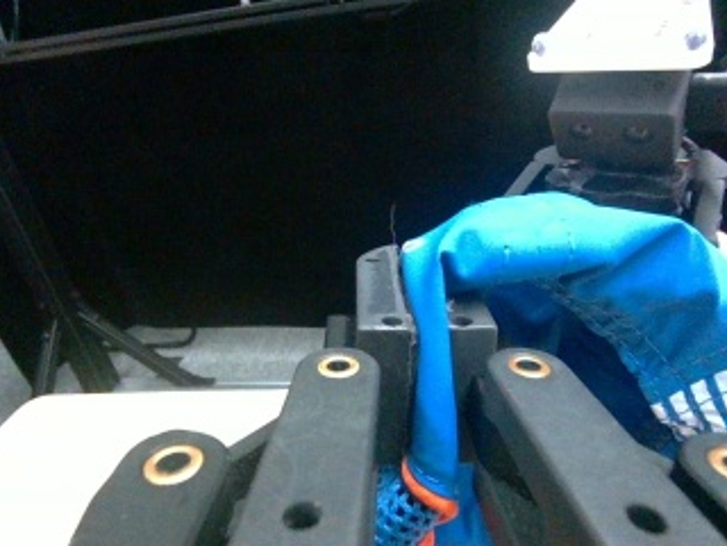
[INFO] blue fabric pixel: 605,283
